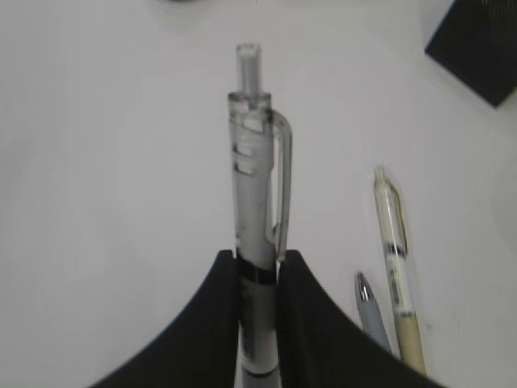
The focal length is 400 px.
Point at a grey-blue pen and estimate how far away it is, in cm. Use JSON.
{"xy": [367, 303], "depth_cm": 24.2}
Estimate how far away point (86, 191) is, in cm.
27.3
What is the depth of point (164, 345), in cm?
7.1
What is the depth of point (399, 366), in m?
0.064
